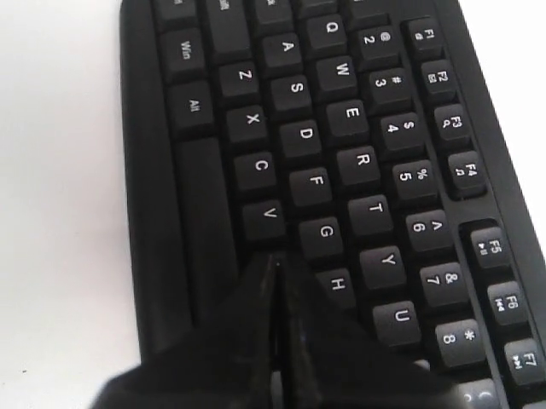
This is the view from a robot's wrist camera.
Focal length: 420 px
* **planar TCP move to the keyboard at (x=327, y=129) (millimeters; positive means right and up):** [+20, +38]
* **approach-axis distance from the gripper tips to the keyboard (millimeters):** 59
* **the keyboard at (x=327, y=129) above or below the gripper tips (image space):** above
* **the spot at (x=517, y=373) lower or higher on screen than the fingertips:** lower
